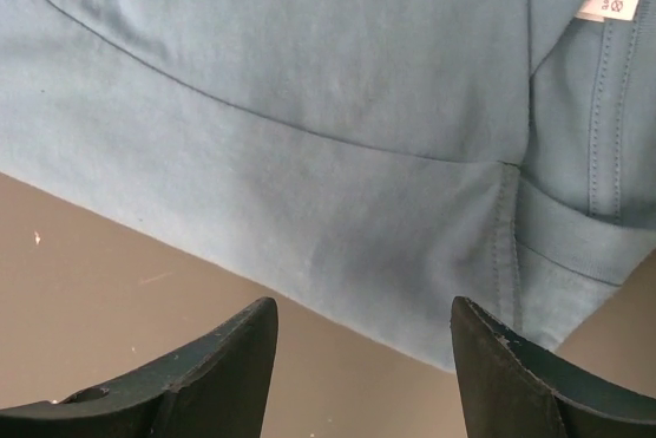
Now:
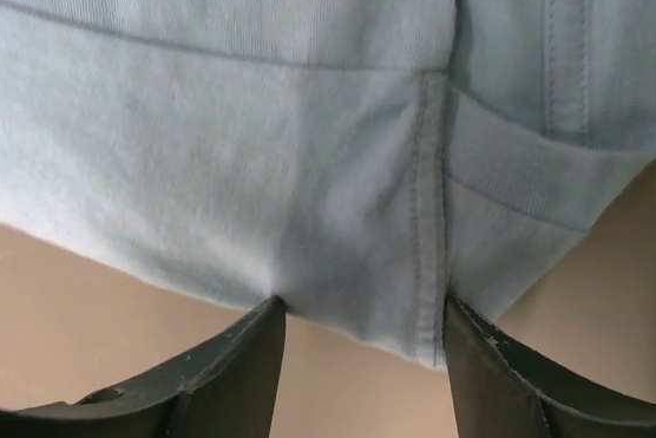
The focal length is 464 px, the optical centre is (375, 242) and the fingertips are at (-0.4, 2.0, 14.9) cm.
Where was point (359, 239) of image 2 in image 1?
[452, 283]
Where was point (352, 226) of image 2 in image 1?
[447, 271]
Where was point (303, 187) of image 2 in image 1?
[413, 239]
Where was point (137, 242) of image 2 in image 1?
[284, 268]
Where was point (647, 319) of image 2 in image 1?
out of view
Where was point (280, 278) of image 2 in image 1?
[383, 308]
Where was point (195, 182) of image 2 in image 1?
[336, 229]
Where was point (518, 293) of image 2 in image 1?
[568, 331]
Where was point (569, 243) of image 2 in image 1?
[606, 295]
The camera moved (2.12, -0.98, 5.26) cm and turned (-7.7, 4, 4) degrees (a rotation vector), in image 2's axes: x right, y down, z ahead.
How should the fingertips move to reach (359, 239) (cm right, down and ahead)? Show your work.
Same point in image 1: (452, 283)
Lens distortion: small
With the camera's turn undone = (452, 283) rotated by (7.7, -4, -4) degrees = (419, 216)
Parallax in x = 419 - 359 = 60 px
Pixels from centre = 419 - 375 = 44 px
Depth = (focal length * move right - pixels from centre * move ahead) / parallax = (464 * 2.12 - 44 * 5.26) / 60 = (983.68 - 231.44) / 60 = 752.24 / 60 = 12.5 cm
Right of the camera = (x - centre x) * depth / focal length = (359 - 375) * 12.5 / 464 = -0.4 cm
Down from the camera = (y - centre y) * depth / focal length = (239 - 242) * 12.5 / 464 = -0.1 cm
Offset = (right, down, depth) - fingertips = (-0.4, -0.1, 12.5) - (-0.4, 2.0, 14.9) = (0.0, -2.1, -2.4) cm
Between the fingers? no
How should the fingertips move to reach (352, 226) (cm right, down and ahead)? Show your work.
Same point in image 1: (447, 271)
Lens distortion: small
With the camera's turn undone = (447, 271) rotated by (7.7, -4, -4) degrees = (414, 205)
Parallax in x = 414 - 352 = 62 px
Pixels from centre = 414 - 375 = 39 px
Depth = (focal length * move right - pixels from centre * move ahead) / parallax = (464 * 2.12 - 39 * 5.26) / 62 = (983.68 - 205.14) / 62 = 778.54 / 62 = 12.6 cm
Right of the camera = (x - centre x) * depth / focal length = (352 - 375) * 12.6 / 464 = -0.6 cm
Down from the camera = (y - centre y) * depth / focal length = (226 - 242) * 12.6 / 464 = -0.4 cm
Offset = (right, down, depth) - fingertips = (-0.6, -0.4, 12.6) - (-0.4, 2.0, 14.9) = (-0.2, -2.4, -2.3) cm
Between the fingers? no
